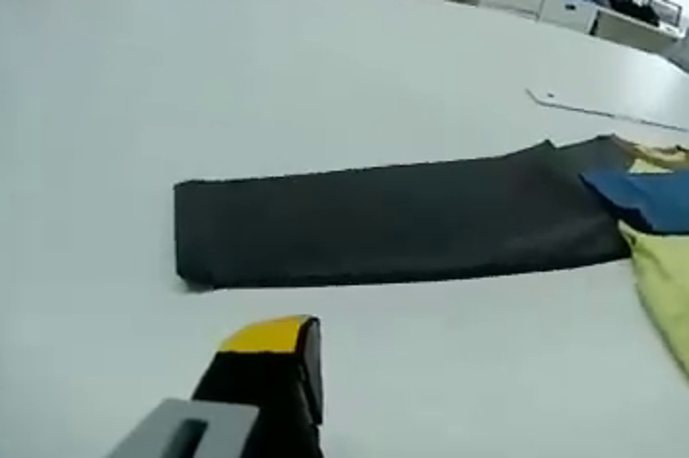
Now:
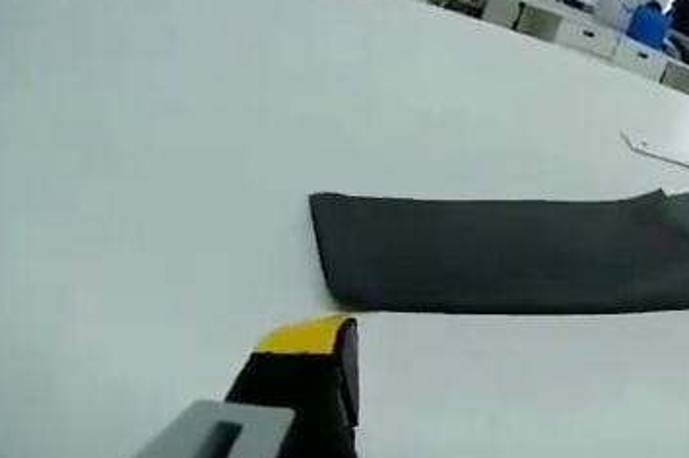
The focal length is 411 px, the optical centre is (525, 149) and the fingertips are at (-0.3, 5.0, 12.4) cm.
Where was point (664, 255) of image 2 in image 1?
[554, 207]
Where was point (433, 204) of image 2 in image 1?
[301, 179]
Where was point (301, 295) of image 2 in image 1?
[161, 282]
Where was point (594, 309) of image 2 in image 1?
[478, 270]
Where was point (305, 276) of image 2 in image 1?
[163, 263]
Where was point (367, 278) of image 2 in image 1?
[220, 259]
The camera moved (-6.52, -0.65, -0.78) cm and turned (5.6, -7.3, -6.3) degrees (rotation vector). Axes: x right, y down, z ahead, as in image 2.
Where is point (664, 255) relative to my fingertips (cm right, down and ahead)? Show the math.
Same point in image 1: (554, 207)
Lens distortion: too large to triangulate
Depth ≈ 31.4 cm
Right of the camera ≈ 11.3 cm
Down from the camera ≈ 8.6 cm
Offset = (right, down, depth) − fingertips = (11.3, 8.6, 31.4) − (-0.3, 5.0, 12.4) = (11.6, 3.6, 19.0) cm
Would the fingertips close on that exact spot? no
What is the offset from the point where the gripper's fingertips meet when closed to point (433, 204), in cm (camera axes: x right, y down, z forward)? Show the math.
Same point in image 1: (301, 179)
Lens distortion: too large to triangulate
Depth ≈ 26.9 cm
Right of the camera ≈ -6.2 cm
Down from the camera ≈ 3.7 cm
Offset = (right, down, depth) − fingertips = (-6.2, 3.7, 26.9) − (-0.3, 5.0, 12.4) = (-5.9, -1.3, 14.5) cm
Would the fingertips close on that exact spot? no
